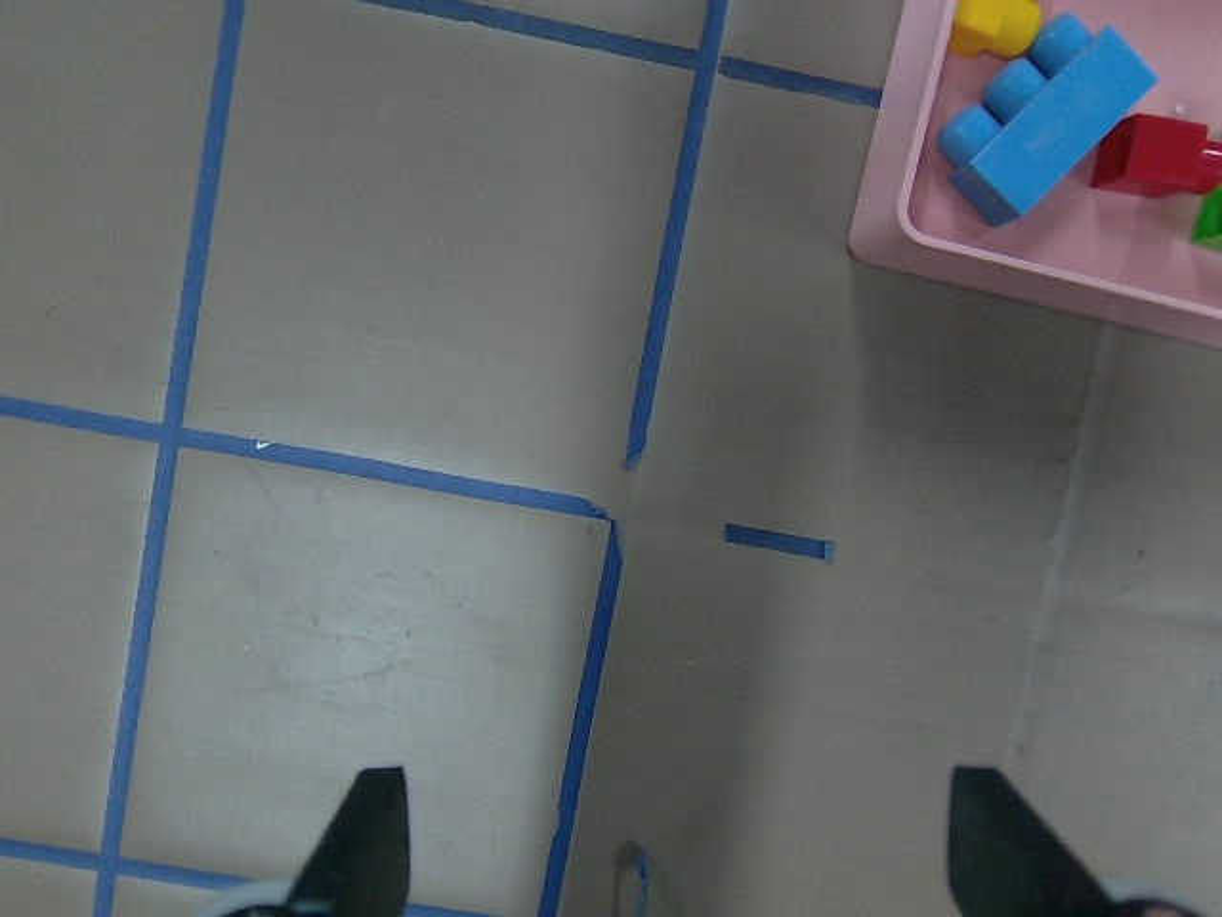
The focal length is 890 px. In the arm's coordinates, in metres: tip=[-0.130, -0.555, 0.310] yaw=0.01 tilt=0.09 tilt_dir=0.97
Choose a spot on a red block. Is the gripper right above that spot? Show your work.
Red block: pixel (1152, 157)
Going straight down, the gripper lands at: (614, 547)
Error right in the picture ≈ 0.268 m
Error up in the picture ≈ 0.189 m
Picture right, in the arm's axes = (cos(yaw), sin(yaw)) = (cos(0.01), sin(0.01)) = (1.000, 0.010)
Picture up, in the arm's axes = (-sin(yaw), cos(yaw)) = (-0.010, 1.000)
Move = error right × picture right + error up × picture up = 0.268 × (1.000, 0.010) + 0.189 × (-0.010, 1.000) = (0.266, 0.192) m
Target = tip + move = (-0.130, -0.555) + (0.266, 0.192) = (0.136, -0.363) m
Distance to move = √(0.266² + 0.192²) = 0.328 m
Lined up (within 0.02 m)? 0.328 ≥ 0.02, so no
